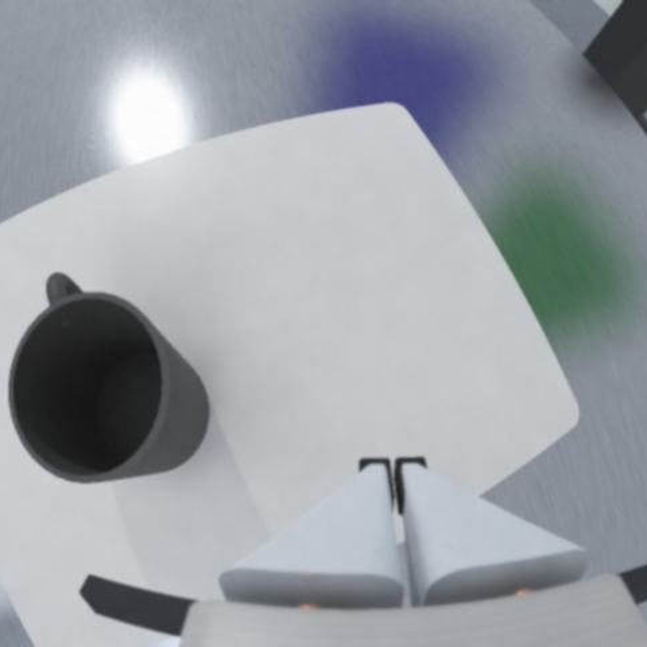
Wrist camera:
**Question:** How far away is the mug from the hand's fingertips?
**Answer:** 196 mm

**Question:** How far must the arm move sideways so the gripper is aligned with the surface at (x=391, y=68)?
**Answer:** right 28 mm

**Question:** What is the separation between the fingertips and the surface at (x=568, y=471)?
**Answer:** 226 mm

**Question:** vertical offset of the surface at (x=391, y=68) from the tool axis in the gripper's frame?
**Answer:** up 202 mm

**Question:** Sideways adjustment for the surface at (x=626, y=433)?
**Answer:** right 220 mm

